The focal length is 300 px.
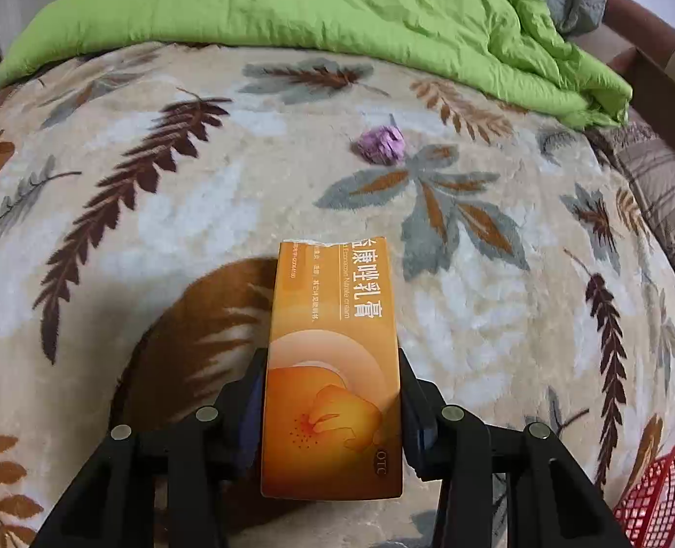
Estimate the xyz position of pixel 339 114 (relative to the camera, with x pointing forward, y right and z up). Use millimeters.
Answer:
(231, 3, 136)

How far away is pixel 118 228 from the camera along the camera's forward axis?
0.448 ft

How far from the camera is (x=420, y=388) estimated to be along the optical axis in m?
0.090

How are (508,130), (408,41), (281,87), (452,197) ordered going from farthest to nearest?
(408,41), (508,130), (281,87), (452,197)

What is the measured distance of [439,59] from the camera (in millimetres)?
328

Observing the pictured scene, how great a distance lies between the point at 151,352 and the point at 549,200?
34.0 cm

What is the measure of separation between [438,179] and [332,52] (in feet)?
0.855

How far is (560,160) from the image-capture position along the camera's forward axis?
1.035ft

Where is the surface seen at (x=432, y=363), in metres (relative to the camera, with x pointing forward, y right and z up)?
(0.135, 0.046, -0.043)

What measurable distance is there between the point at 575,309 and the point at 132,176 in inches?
12.89

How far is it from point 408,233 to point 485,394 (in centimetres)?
10.2

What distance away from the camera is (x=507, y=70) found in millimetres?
357

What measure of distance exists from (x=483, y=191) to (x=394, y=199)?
0.287 feet

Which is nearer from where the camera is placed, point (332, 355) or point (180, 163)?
point (332, 355)

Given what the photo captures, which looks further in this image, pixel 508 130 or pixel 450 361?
pixel 508 130

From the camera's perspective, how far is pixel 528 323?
0.520 feet

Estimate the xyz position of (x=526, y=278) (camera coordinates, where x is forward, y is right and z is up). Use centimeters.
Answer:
(17.8, 13.1, -0.3)

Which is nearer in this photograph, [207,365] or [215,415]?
[215,415]

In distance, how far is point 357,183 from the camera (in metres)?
0.191

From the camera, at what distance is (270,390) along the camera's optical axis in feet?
0.311

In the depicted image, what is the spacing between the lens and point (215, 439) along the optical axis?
6.9 cm

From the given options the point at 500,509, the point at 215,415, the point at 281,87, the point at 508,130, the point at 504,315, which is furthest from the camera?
the point at 508,130

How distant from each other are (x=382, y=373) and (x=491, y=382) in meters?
0.079
